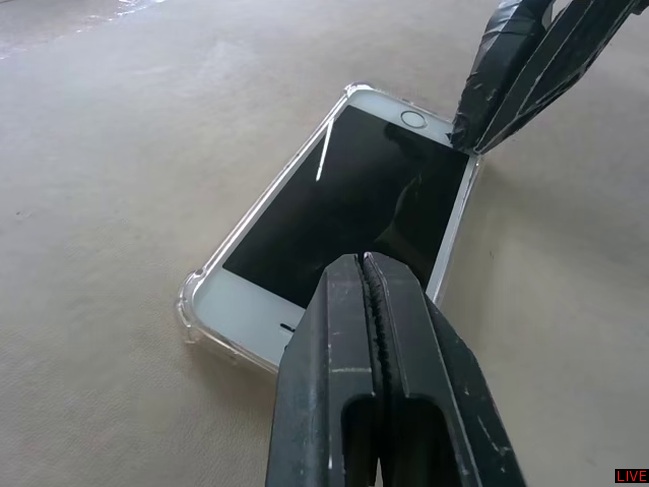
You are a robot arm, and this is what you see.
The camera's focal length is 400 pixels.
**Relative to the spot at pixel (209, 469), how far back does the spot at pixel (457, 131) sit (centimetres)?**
6.3

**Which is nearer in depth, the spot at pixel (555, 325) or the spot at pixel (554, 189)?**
spot at pixel (555, 325)

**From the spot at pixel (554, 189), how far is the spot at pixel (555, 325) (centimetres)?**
6.4

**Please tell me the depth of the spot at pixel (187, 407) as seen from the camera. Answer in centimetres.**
9.3

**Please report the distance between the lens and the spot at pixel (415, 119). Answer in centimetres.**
15.8

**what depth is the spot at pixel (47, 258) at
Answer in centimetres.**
10.8

